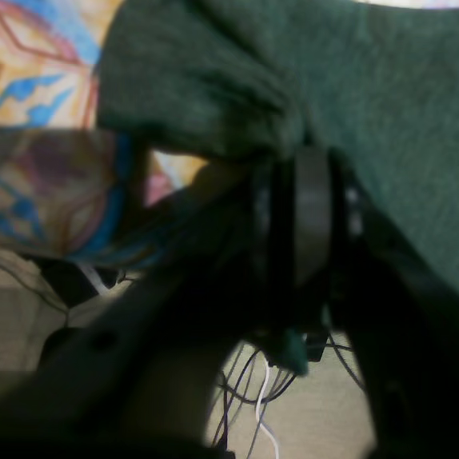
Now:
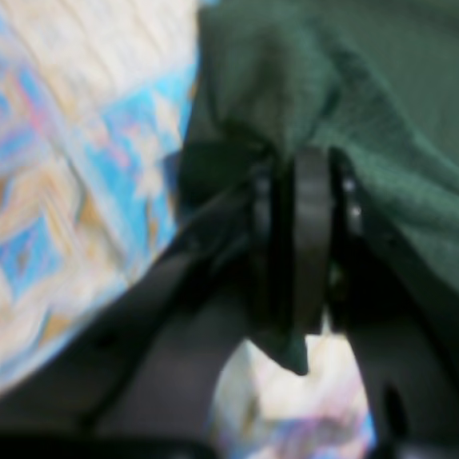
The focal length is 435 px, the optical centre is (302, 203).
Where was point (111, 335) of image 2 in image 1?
on the gripper
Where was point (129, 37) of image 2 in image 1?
out of view
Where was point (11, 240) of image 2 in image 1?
out of view
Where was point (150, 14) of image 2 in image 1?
out of view
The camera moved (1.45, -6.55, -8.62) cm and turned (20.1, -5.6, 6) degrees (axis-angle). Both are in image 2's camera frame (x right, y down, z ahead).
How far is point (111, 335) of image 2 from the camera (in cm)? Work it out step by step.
Match in image 1: it moves with the camera, so can't triangulate
Estimated depth ≈ 6.4 cm
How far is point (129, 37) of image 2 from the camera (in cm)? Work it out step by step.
Match in image 1: out of view, so can't triangulate
Estimated depth ≈ 22.7 cm
